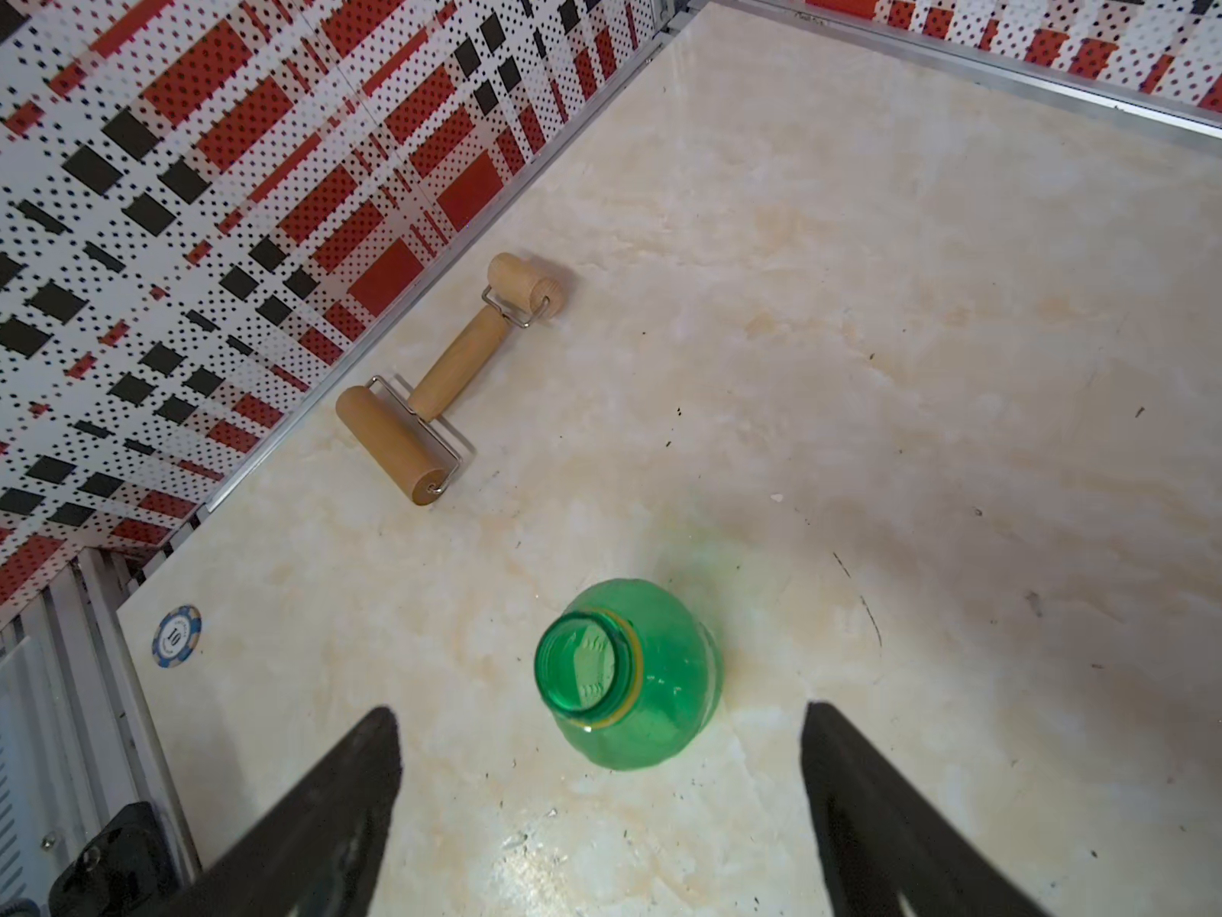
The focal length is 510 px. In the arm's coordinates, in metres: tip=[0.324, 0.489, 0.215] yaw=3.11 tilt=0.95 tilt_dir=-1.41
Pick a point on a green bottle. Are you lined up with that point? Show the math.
Green bottle: at (630, 670)
Where the gripper would land if lowered vertically: (679, 737)
Error right in the image ≈ -0.007 m
Error up in the image ≈ 0.017 m
Image right, in the arm's axes = (cos(yaw), sin(yaw)) = (cos(3.11), sin(3.11)) = (-1.000, 0.032)
Image up, in the arm's axes = (-sin(yaw), cos(yaw)) = (-0.032, -1.000)
Move = error right × image right + error up × image up = -0.007 × (-1.000, 0.032) + 0.017 × (-0.032, -1.000) = (0.006, -0.017) m
Goal = tip + move = (0.324, 0.489) + (0.006, -0.017) = (0.330, 0.472) m
Length of the move = √(0.006² + (-0.017)²) = 0.018 m
Lined up (within 0.02 m)? 0.018 < 0.02, so yes
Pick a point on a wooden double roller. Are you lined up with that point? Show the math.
Wooden double roller: at (523, 288)
Where the gripper would land if lowered vertically: (679, 737)
Error right in the image ≈ -0.101 m
Error up in the image ≈ 0.262 m
Image right, in the arm's axes = (cos(yaw), sin(yaw)) = (cos(3.11), sin(3.11)) = (-1.000, 0.032)
Image up, in the arm's axes = (-sin(yaw), cos(yaw)) = (-0.032, -1.000)
Move = error right × image right + error up × image up = -0.101 × (-1.000, 0.032) + 0.262 × (-0.032, -1.000) = (0.093, -0.265) m
Goal = tip + move = (0.324, 0.489) + (0.093, -0.265) = (0.417, 0.224) m
Length of the move = √(0.093² + (-0.265)²) = 0.281 m
Lined up (within 0.02 m)? 0.281 ≥ 0.02, so no
